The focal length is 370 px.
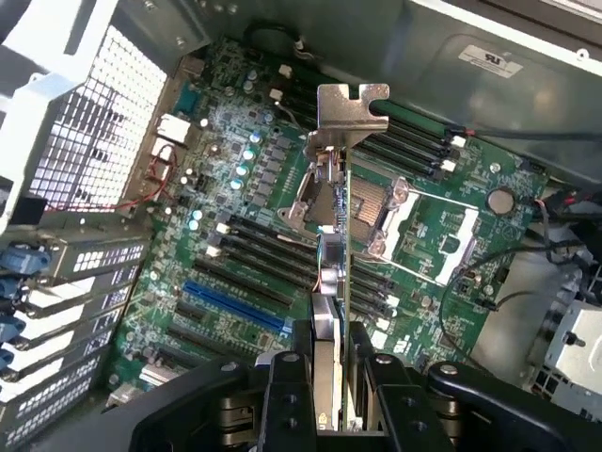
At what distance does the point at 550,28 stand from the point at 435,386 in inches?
6.11

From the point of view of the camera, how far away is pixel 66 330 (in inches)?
9.74

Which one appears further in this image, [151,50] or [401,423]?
[151,50]

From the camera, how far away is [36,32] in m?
0.343

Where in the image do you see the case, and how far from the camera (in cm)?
[442, 27], 18.7 cm

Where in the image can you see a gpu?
(350, 118)

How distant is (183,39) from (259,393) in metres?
0.230

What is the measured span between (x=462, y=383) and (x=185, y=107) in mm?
288

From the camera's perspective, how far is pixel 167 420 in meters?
0.082

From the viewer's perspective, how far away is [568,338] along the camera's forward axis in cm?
22.1

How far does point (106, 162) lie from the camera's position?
246 mm

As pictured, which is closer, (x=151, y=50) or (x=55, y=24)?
(x=151, y=50)

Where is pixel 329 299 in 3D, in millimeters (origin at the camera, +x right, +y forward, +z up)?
(12, 153, -29)

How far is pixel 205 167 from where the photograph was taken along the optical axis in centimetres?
31.5

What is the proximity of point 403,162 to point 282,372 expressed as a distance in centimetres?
24.0

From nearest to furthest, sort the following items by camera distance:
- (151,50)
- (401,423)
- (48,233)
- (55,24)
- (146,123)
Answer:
1. (401,423)
2. (48,233)
3. (151,50)
4. (146,123)
5. (55,24)

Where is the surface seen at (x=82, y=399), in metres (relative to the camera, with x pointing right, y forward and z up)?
(-0.185, 0.311, -0.144)

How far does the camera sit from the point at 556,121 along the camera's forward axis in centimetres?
22.8

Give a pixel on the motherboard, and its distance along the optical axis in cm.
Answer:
[234, 189], 31.4 cm

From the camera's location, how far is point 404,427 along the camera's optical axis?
0.074 m
